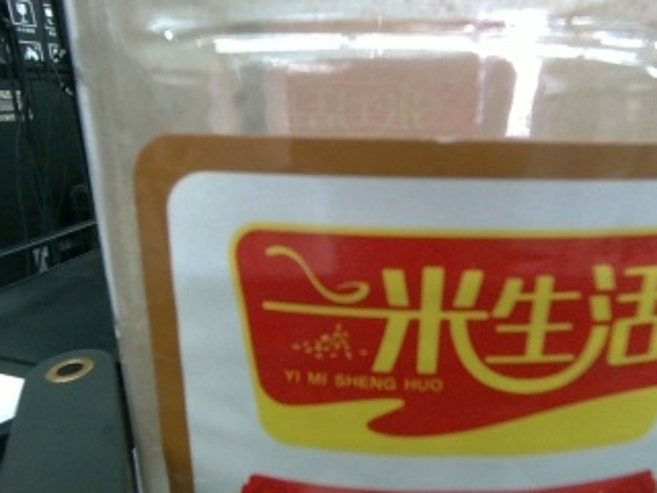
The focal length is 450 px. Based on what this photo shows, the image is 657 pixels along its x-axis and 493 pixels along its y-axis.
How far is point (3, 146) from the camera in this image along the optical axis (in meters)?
1.72

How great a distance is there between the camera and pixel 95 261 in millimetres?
414

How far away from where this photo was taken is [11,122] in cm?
172.9

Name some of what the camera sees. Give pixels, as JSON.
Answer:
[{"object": "jar", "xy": [446, 309]}]

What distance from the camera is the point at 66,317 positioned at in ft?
1.03

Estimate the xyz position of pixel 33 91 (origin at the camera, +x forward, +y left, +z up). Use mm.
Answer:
(1152, 745, 393)

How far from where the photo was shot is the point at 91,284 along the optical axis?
0.37m

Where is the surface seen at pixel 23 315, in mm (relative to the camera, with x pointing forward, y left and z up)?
(320, 214, -48)

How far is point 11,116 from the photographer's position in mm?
1722

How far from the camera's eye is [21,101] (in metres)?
1.12

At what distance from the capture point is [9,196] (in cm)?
175.9
